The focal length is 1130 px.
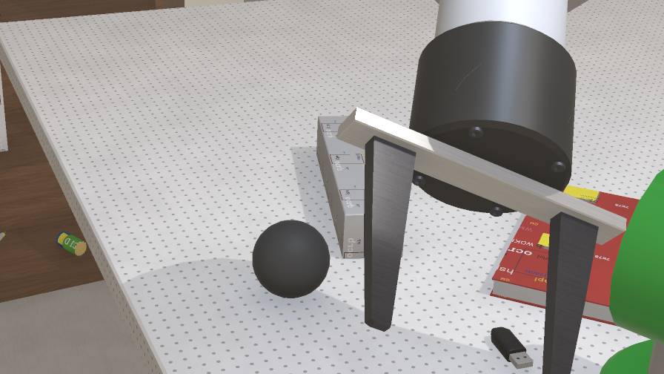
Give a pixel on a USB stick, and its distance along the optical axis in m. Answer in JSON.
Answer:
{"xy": [510, 347], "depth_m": 0.765}

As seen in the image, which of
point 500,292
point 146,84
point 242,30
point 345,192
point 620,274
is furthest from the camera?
point 242,30

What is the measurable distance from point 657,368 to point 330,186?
36.1 centimetres

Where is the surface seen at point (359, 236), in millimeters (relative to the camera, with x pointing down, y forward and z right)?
(38, 874, 21)

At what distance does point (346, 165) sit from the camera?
942mm

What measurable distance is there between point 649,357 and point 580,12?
0.849m

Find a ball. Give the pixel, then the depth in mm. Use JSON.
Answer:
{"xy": [290, 259], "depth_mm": 794}

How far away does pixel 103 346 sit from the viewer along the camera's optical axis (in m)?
2.075

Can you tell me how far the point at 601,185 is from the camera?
1021 millimetres

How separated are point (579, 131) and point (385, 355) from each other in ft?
1.485

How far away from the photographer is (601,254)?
0.877 metres

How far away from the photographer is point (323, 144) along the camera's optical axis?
0.996 metres

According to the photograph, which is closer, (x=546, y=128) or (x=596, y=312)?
(x=546, y=128)

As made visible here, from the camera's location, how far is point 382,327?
361mm

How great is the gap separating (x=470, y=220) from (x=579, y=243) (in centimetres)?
54.1

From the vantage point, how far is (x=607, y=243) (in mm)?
892

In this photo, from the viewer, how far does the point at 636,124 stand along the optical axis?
1154mm

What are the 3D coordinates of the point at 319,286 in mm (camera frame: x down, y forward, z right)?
(72, 819, -9)

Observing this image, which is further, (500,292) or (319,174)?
(319,174)
